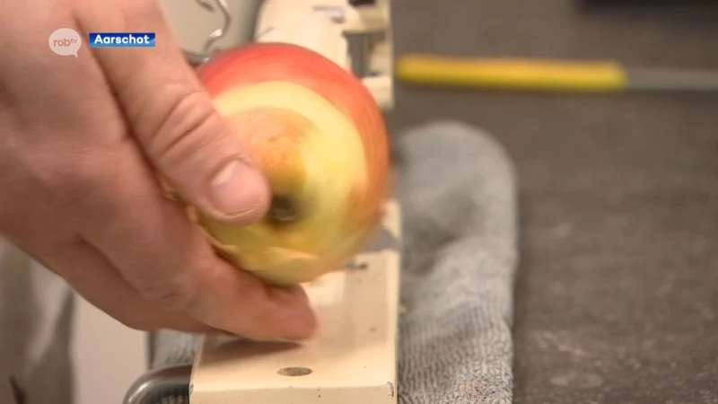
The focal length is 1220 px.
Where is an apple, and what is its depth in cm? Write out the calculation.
Pixel: (300, 160)
Edge pixels: (280, 43), (318, 276)
Apparent size = √((318 - 280)² + (276 - 43)²) = 236 px
Actual size ≈ 7.5 cm
Depth = focal length · actual size / apparent size = 1220 · 7.5 / 236 = 38.8 cm
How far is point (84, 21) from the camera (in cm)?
35.3
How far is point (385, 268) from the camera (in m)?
0.508
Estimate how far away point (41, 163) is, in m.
0.357
